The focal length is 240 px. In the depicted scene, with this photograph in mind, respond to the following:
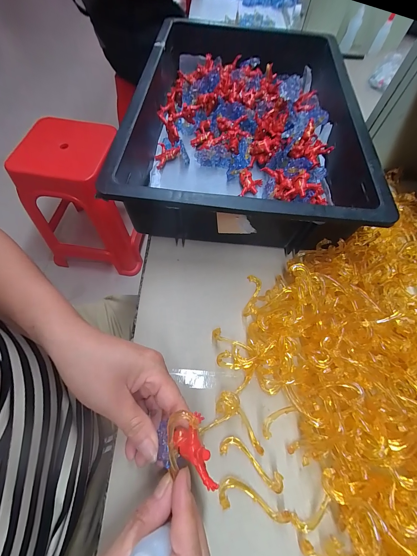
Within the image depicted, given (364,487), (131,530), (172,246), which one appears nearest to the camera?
(131,530)

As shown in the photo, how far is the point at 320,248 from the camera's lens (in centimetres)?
30.8

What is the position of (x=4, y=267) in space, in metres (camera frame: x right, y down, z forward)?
(-0.205, -0.010, 0.244)

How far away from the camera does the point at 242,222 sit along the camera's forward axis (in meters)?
0.28

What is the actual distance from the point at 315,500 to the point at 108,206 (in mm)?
873

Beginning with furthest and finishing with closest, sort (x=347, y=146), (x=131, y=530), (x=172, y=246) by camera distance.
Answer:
(x=347, y=146) > (x=172, y=246) > (x=131, y=530)

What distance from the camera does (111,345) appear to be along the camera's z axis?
204 millimetres

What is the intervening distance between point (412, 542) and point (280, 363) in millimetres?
151

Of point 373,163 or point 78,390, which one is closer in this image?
point 78,390

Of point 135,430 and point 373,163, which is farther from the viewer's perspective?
point 373,163

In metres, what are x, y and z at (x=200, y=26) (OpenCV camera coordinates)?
(-0.016, -0.484, 0.467)

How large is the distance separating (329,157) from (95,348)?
42.3cm

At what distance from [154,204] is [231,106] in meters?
0.24

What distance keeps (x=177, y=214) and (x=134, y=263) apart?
2.871 ft

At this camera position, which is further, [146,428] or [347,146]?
[347,146]

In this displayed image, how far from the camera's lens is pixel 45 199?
0.91 meters

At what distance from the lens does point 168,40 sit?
1.339 feet

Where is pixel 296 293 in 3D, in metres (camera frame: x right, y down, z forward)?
(0.097, 0.017, 0.267)

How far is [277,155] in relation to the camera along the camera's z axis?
0.37 m

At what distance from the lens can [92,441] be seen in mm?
259

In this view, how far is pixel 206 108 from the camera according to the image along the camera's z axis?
42.3cm

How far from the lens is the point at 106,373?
7.51 inches

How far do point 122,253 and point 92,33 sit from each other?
1111 millimetres
